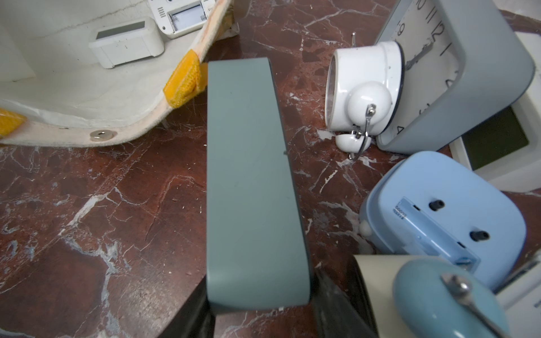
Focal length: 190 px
What two moves in the plane at right angles to the fingers would put the TCP in line with the grey-green slab-shaped alarm clock at pixel (466, 72)? Report lengths in cm.

12.6 right / 8.6 up

How much further along its pointing direction must the tool tip go to reach the level of the grey-green slab-shaped alarm clock at pixel (466, 72)? Report lengths in cm. Number only.

7.1

